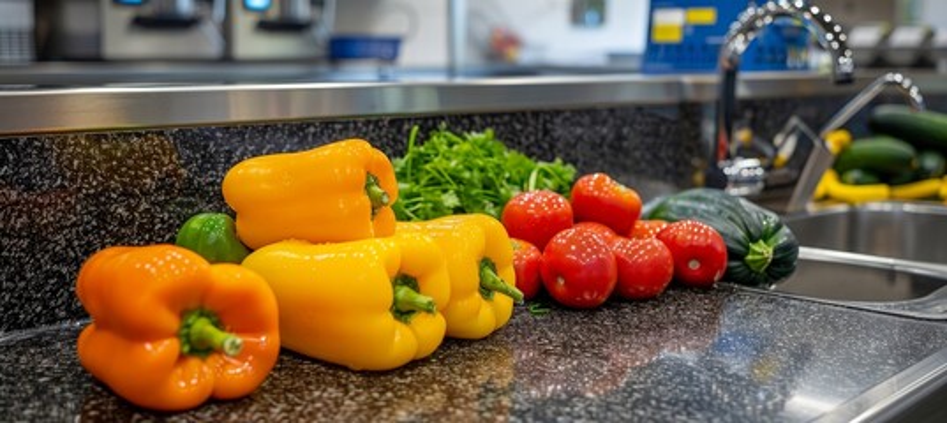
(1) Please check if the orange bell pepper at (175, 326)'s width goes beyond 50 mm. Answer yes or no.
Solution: yes
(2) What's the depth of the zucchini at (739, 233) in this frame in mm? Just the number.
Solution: 1014
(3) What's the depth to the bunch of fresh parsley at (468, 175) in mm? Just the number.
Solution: 988
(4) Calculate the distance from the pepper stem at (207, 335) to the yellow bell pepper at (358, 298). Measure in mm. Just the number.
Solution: 82
